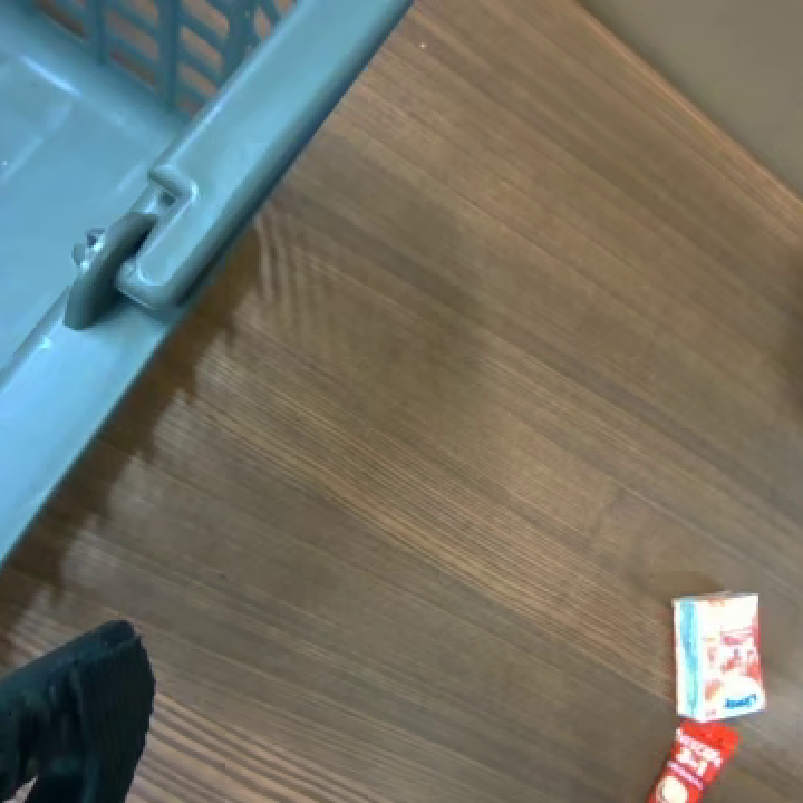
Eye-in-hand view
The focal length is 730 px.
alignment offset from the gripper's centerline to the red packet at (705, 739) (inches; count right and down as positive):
(5, 12)
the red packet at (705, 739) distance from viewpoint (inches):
18
